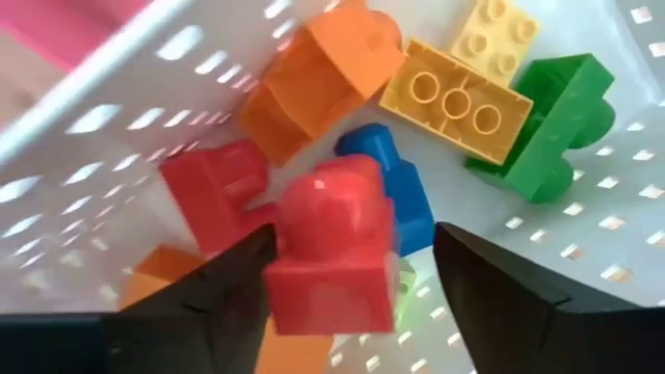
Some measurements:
Operator: Counting pixel columns from the left edge, does the small blue brick near (368, 140) sit in a lower-numbered column than the green brick near (566, 82)?
A: yes B: no
Robot: A: yes
Operator: If a scanner bar swept this photo starting at its right side, which would it pass over later, the small blue brick near (368, 140) or the green brick near (566, 82)?
A: the green brick B: the small blue brick
Robot: B: the small blue brick
